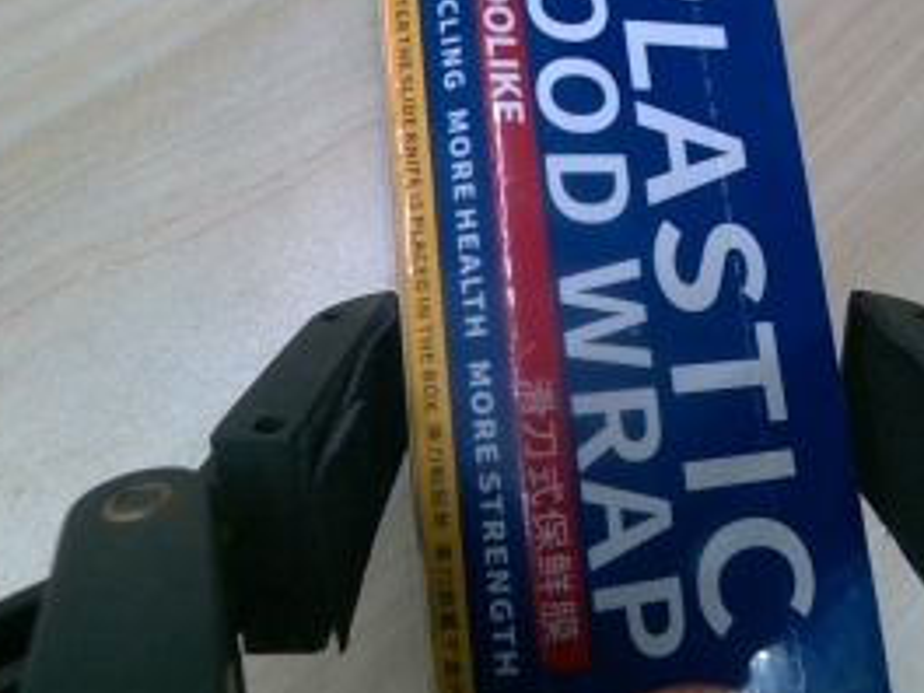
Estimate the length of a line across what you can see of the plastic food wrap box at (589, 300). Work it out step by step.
Physical size: about 4.1 cm
Endpoints: (405, 319), (819, 277)
Size in pixels = sqrt((819 - 405)^2 + (319 - 277)^2) = 416 px
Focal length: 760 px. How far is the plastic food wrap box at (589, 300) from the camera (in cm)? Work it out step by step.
Distance from the camera = focal length * physical size / size in pixels = 760 * 4.1 / 416 = 7.5 cm
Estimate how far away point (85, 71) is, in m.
0.132
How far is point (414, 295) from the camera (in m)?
0.069
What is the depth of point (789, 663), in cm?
7.8
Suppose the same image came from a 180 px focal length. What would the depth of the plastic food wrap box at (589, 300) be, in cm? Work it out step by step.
Distance from the camera = focal length * physical size / size in pixels = 180 * 4.1 / 416 = 1.8 cm
